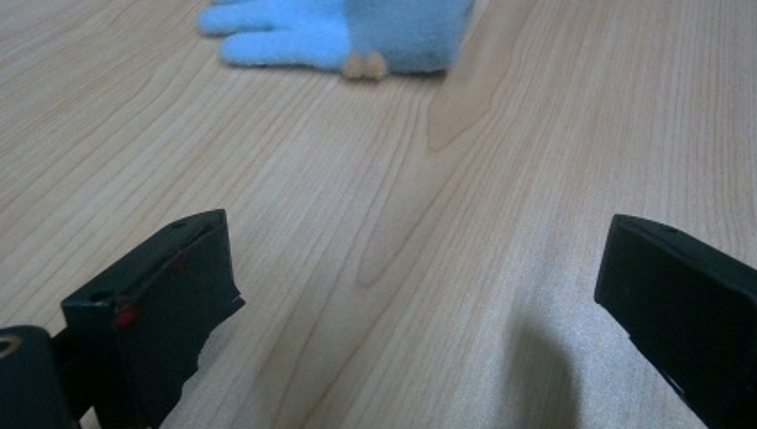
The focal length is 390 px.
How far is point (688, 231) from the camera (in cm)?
12.4
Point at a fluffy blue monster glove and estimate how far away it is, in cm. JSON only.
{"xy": [366, 38], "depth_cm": 16.1}
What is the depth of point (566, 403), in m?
0.098
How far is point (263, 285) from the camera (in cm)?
11.7
